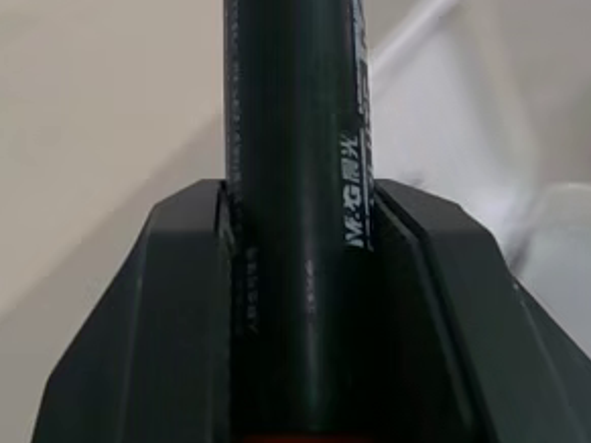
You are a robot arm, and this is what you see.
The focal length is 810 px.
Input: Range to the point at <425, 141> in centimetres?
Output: 25.8 cm.
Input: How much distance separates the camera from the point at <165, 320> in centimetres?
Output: 6.7 cm.
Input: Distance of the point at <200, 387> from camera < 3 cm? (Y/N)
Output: N.
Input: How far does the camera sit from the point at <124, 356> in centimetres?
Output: 6.6 cm.
